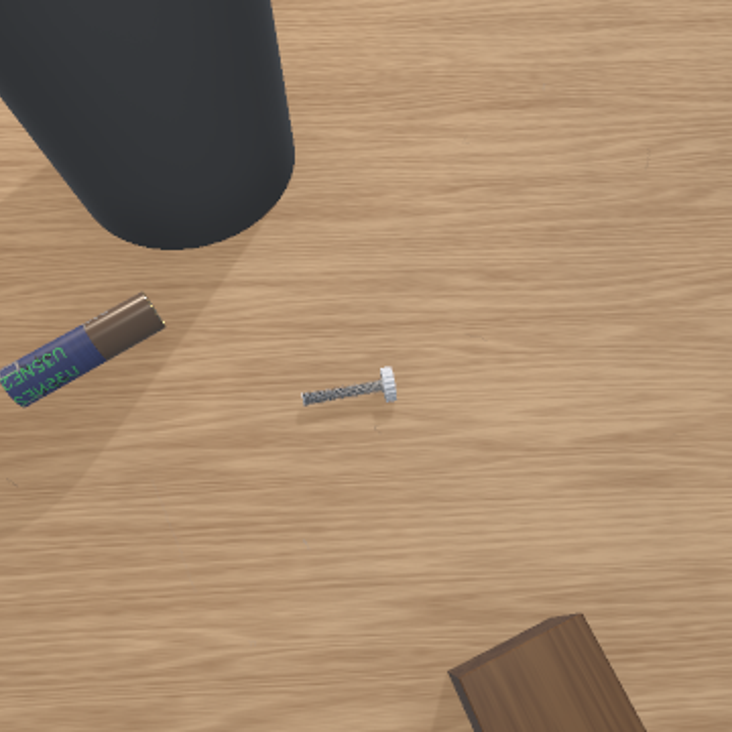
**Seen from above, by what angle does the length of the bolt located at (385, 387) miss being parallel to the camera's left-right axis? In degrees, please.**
10

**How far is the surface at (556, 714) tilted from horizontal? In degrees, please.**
0

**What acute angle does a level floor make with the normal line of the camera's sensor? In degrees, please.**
66

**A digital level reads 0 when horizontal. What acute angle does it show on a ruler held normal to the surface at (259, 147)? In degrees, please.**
2

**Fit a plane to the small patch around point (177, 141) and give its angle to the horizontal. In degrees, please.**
89

